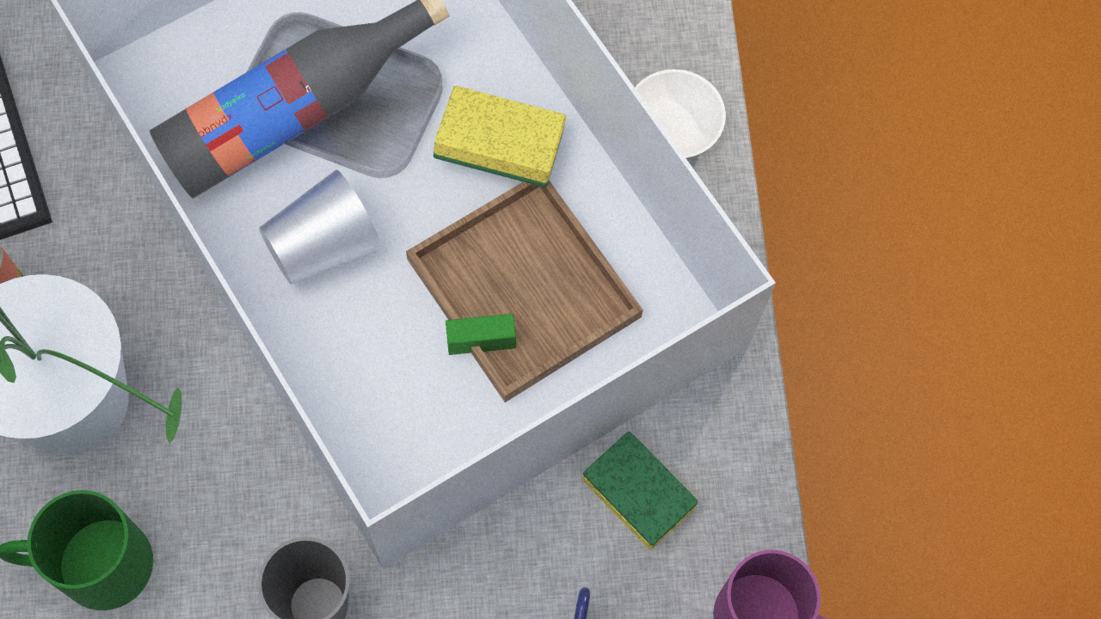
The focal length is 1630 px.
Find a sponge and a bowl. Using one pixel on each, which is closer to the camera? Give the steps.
Sponge: pixel (639, 490), depth ≈ 146.8 cm
Bowl: pixel (685, 108), depth ≈ 162.6 cm
Compare the depths: 146.8 < 162.6
Answer: sponge
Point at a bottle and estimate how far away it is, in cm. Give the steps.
Location: (284, 96)
Edges: (284, 50), (326, 118)
Apparent size = sqrt((326 - 284)^2 + (118 - 50)^2) = 80 px
Physical size ≈ 7.4 cm
Depth = focal length * physical size / apparent size = 1630 * 7.4 / 80 = 150.8 cm
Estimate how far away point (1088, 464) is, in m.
2.27
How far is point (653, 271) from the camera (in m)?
1.56
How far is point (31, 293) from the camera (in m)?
1.40
